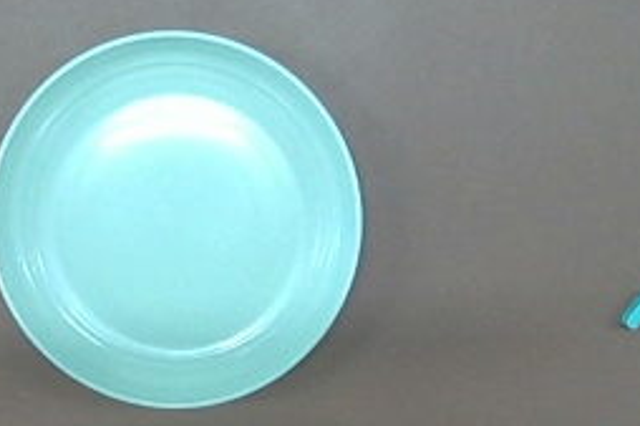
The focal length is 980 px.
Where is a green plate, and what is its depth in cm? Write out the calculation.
Location: (175, 202)
Edge pixels: (91, 386), (258, 52)
Span in pixels = sqrt((258 - 91)^2 + (386 - 52)^2) = 373 px
Real span ≈ 19.7 cm
Depth = focal length * real span / span in pixels = 980 * 19.7 / 373 = 51.8 cm
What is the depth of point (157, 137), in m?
0.525
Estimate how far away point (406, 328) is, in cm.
54.9
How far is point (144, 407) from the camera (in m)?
0.560
